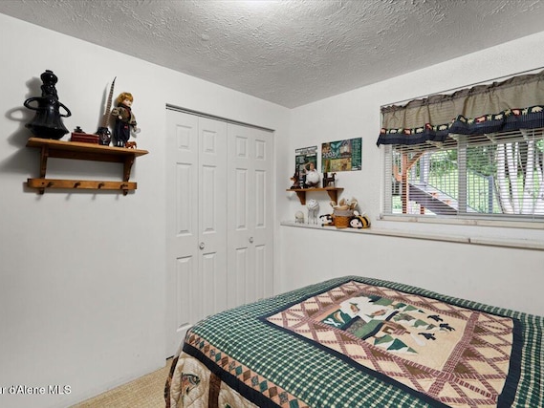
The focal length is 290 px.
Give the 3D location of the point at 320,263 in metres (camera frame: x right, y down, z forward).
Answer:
(0.50, 0.61, 2.98)

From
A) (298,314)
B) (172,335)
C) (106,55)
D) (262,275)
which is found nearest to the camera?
(298,314)

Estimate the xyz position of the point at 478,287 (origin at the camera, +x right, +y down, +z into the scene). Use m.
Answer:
(1.44, 0.58, 2.00)

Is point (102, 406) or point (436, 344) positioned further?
point (102, 406)

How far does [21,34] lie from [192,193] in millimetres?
1475

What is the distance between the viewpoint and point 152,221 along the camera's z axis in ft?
7.59

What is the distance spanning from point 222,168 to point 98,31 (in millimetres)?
1362

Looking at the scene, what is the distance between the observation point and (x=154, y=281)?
232 cm

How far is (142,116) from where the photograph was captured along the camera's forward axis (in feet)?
7.42

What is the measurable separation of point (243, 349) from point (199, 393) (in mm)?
268

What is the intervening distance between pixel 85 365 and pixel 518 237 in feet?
10.0

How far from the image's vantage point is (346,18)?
1.72 m

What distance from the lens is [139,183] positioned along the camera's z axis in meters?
2.24

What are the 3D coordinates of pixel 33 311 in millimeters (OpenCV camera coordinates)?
(-1458, 663, 1821)

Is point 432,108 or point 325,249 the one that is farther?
point 325,249

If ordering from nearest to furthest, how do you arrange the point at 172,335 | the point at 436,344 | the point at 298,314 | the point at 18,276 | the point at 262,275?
the point at 436,344
the point at 298,314
the point at 18,276
the point at 172,335
the point at 262,275

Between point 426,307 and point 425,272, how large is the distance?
853mm

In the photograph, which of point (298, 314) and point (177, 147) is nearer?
point (298, 314)

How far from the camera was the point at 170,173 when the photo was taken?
8.13 ft

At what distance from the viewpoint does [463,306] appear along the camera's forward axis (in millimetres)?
1511

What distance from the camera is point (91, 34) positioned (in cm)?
193

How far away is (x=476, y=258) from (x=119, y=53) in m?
2.94

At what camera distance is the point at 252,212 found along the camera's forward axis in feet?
10.2
